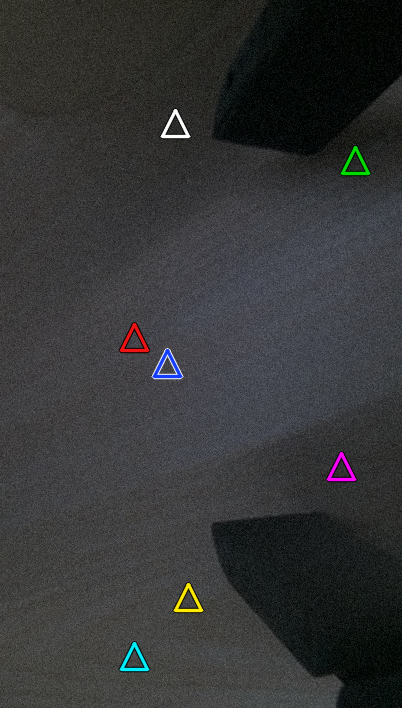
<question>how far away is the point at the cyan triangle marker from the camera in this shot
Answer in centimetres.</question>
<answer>About 12.5 cm.</answer>
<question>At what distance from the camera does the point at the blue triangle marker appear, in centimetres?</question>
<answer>About 12.3 cm.</answer>
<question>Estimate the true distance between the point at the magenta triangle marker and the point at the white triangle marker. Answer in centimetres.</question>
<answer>About 9.4 cm.</answer>
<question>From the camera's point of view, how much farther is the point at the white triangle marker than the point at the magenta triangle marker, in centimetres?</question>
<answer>About 2.5 cm.</answer>
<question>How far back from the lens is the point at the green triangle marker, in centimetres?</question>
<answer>About 10.1 cm.</answer>
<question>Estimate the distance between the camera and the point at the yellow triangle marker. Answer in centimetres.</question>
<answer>About 11.7 cm.</answer>
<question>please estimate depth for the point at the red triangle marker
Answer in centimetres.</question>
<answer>About 12.9 cm.</answer>
